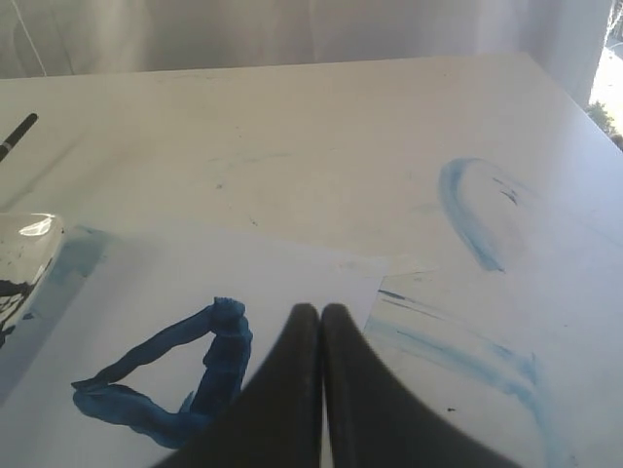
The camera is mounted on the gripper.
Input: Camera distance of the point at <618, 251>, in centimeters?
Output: It's 35.1 centimeters away.
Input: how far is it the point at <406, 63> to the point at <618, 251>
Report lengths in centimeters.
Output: The distance is about 40.9 centimeters.
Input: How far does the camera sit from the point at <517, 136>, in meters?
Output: Somewhere near 0.493 meters.
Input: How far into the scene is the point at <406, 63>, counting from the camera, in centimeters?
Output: Looks like 67.3 centimeters.
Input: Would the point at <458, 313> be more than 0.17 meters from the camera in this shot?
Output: Yes.
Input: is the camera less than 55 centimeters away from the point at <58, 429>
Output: Yes.
